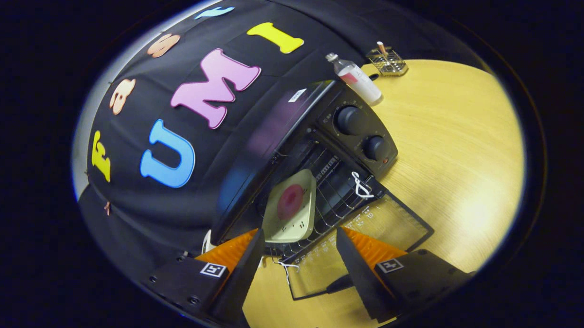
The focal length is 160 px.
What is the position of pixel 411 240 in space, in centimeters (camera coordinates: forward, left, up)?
(13.8, -16.3, -11.9)

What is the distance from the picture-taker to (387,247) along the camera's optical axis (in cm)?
8.4

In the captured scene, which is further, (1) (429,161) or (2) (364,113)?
(1) (429,161)

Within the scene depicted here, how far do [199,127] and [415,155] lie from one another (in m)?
0.736

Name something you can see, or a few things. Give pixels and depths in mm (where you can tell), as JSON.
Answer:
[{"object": "pale square plate", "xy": [293, 224]}, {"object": "wire rack", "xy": [340, 191]}, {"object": "wire basket", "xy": [386, 61]}, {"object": "small bottle", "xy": [356, 79], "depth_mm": 292}, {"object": "black toaster oven", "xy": [293, 134], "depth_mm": 149}]

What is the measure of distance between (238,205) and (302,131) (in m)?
0.119

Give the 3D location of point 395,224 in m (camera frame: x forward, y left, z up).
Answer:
(0.177, -0.153, -0.102)

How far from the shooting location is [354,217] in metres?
0.241

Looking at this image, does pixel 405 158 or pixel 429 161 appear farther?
pixel 405 158

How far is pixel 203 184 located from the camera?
65.2 cm

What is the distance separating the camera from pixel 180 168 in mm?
598

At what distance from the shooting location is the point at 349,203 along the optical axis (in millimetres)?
209

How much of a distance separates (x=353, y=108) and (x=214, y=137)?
61.5 cm

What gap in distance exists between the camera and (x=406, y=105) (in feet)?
0.846

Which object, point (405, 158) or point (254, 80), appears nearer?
point (405, 158)

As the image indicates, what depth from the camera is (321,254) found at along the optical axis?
0.243 meters

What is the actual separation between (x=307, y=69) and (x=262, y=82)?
0.742 ft

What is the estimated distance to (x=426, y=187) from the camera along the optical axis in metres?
0.162
